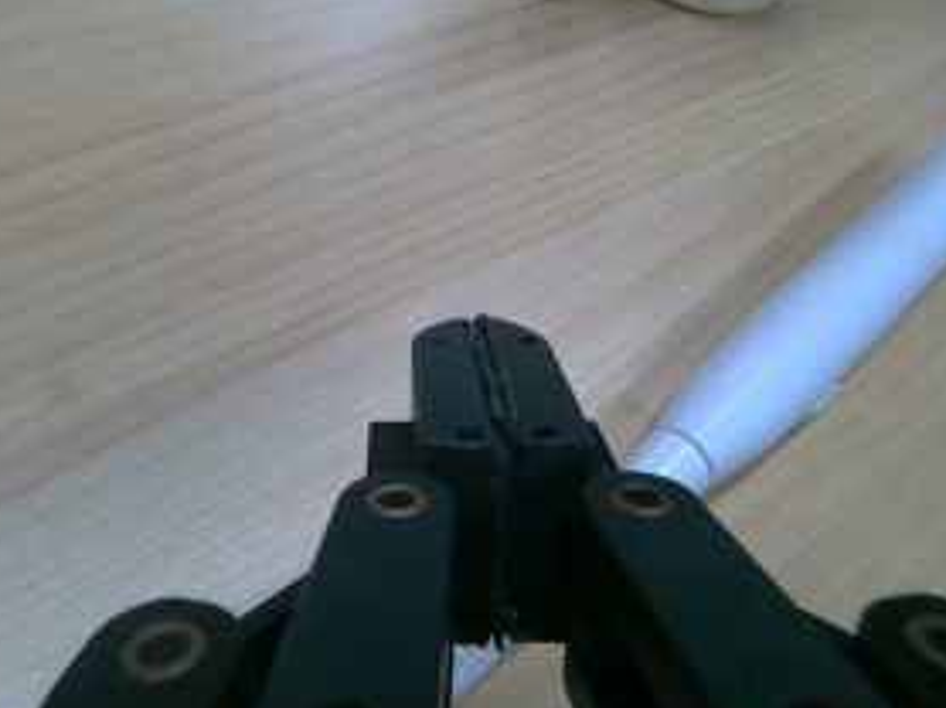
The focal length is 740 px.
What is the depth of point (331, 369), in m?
0.165
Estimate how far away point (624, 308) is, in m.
0.186
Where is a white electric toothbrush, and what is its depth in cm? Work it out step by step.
Location: (835, 311)
Opposite edges: (795, 279), (867, 351)
Apparent span = √((867 - 795)² + (351 - 279)²) = 102 px
True span ≈ 2.3 cm
Depth = focal length × true span / apparent span = 740 × 2.3 / 102 = 16.7 cm
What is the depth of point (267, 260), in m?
0.176
